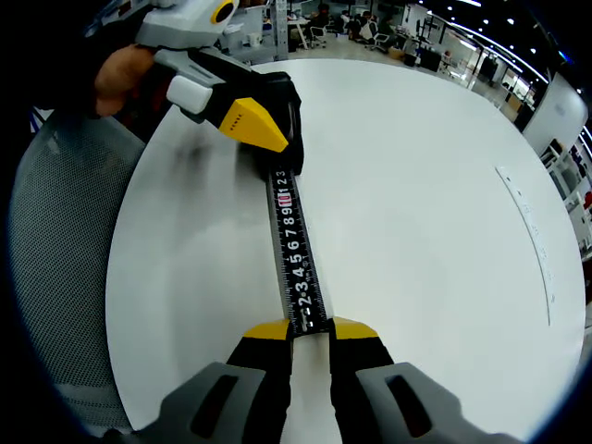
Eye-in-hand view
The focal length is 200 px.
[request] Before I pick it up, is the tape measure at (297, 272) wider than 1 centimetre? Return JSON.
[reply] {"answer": true}
